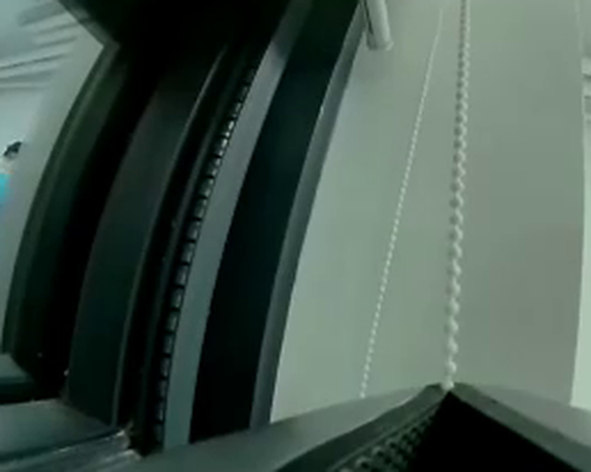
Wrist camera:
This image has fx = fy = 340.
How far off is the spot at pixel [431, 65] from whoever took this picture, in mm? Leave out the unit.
293
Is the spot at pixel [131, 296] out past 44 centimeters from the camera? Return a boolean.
False
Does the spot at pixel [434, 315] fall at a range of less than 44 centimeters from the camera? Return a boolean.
True
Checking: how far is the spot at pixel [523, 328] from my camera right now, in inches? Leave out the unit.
8.3
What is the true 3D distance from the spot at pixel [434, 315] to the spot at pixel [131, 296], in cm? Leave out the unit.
21.3
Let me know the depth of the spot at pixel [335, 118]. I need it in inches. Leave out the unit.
12.1
